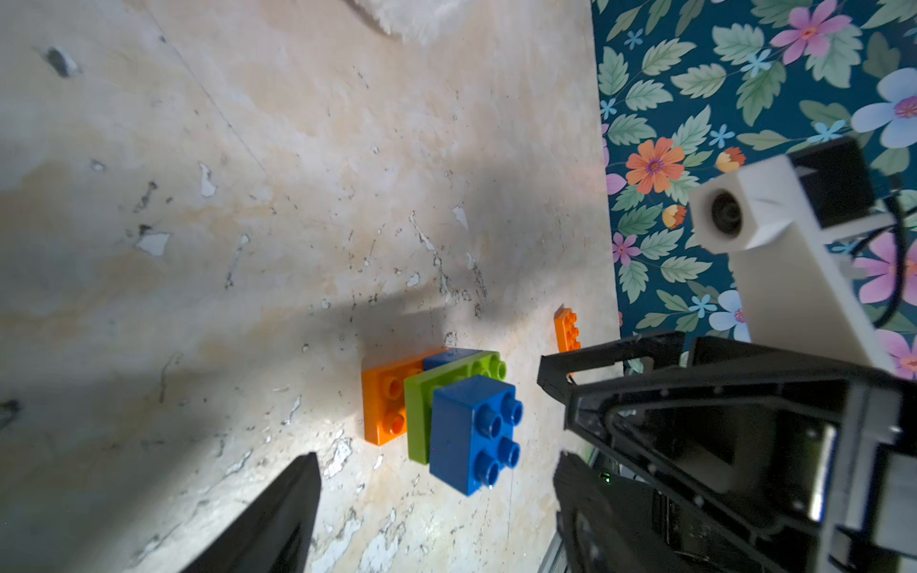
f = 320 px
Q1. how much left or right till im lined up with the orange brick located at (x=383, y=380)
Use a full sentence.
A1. In the left-right direction, the orange brick located at (x=383, y=380) is displaced from the claw by 0.028 m left.

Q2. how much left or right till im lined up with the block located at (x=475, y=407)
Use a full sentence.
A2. In the left-right direction, the block located at (x=475, y=407) is displaced from the claw by 0.012 m right.

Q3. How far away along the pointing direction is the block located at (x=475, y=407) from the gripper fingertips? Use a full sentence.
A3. Ignoring sideways offset, the block located at (x=475, y=407) is ahead of the fingertips along the gripper's axis by 0.024 m.

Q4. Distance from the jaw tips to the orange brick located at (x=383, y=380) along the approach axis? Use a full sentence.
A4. In the gripper's forward direction, the gap from the tips to the orange brick located at (x=383, y=380) measures 0.054 m.

